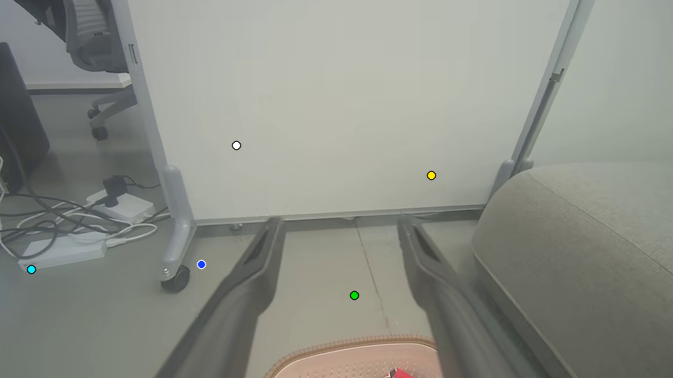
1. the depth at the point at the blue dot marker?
about 28.1 in
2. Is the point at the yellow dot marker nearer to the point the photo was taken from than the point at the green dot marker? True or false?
false
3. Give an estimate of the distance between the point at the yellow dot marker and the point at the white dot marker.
about 21.1 in
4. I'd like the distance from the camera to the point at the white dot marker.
about 25.8 in
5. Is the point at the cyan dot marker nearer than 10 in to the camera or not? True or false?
false
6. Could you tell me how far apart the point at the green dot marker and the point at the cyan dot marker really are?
about 30.7 in
